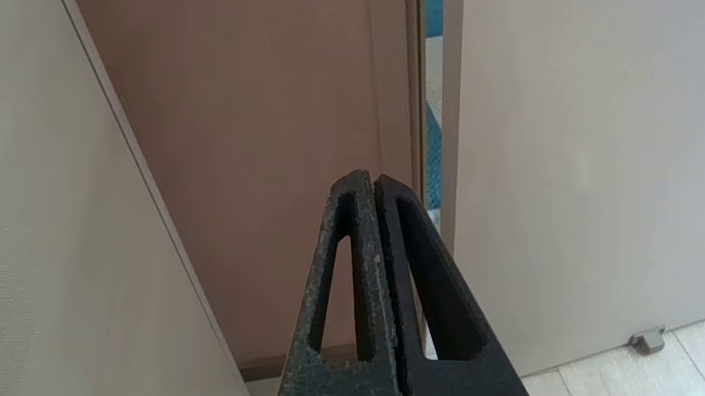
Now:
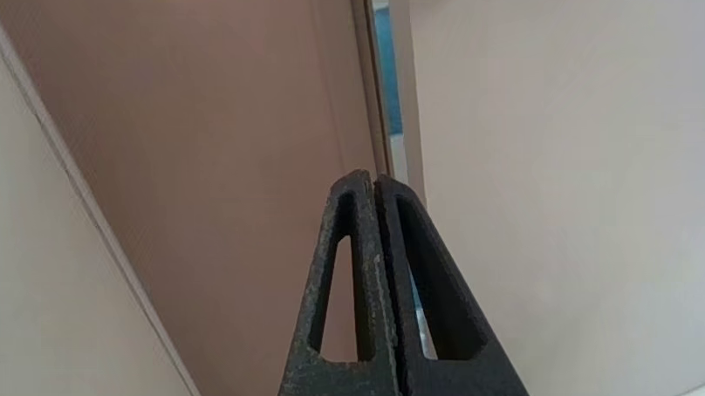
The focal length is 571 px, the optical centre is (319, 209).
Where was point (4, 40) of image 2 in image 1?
out of view
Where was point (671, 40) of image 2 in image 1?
out of view
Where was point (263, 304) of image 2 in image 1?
[262, 158]
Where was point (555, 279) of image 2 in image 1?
[600, 151]
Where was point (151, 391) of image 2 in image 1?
[118, 206]
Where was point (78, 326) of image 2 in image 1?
[19, 81]
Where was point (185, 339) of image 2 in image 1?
[173, 189]
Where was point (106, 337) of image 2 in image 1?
[61, 117]
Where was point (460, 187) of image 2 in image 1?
[508, 4]
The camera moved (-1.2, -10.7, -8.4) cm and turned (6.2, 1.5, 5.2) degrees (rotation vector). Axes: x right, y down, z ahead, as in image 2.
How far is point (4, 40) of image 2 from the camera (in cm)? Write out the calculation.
Same point in image 1: out of view, so can't triangulate
Depth by eye ≈ 43.4 cm
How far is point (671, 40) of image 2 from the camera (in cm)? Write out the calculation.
Same point in image 1: out of view, so can't triangulate
Depth by eye ≈ 53.2 cm
